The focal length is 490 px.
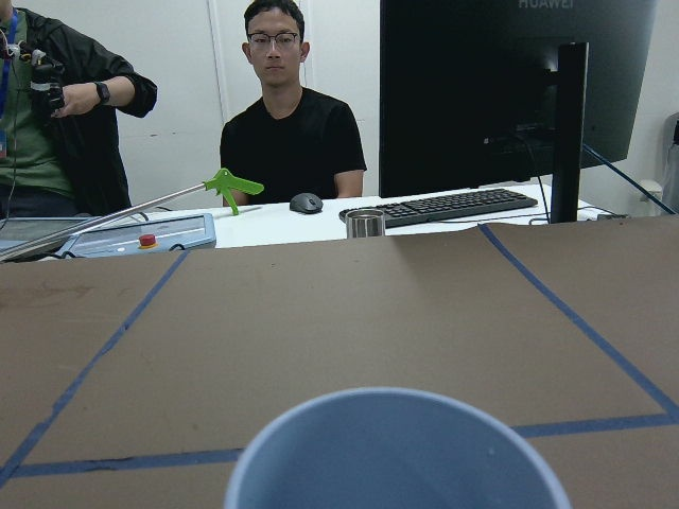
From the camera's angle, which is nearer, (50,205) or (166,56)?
(50,205)

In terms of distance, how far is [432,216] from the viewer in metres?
1.083

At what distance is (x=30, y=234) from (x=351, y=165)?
88.3cm

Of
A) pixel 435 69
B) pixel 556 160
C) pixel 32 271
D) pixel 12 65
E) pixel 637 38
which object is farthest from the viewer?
pixel 12 65

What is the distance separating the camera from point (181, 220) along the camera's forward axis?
1115mm

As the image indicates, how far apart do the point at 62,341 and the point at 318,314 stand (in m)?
0.231

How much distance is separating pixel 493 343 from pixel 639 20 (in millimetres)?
710

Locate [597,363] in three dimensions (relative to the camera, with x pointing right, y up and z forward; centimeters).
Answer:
(18.5, -8.0, 35.3)

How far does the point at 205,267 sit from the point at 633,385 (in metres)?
0.458

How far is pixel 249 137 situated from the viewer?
154.7 centimetres

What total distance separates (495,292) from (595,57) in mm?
529

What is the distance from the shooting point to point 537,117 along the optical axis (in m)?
0.773

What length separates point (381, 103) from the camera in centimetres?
68.6

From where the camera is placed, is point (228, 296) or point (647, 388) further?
point (228, 296)

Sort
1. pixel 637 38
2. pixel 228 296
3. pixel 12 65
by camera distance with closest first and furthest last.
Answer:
pixel 228 296
pixel 637 38
pixel 12 65

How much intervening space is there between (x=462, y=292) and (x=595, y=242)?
0.226 metres

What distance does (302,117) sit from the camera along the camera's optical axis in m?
1.524

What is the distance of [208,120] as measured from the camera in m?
2.494

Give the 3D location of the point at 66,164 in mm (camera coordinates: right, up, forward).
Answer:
(-893, 286, 1594)

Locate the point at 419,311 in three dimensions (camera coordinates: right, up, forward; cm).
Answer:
(7.3, -5.4, 45.2)

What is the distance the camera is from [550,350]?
37.3 cm

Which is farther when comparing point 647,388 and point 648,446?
point 647,388

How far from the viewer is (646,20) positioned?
0.805m
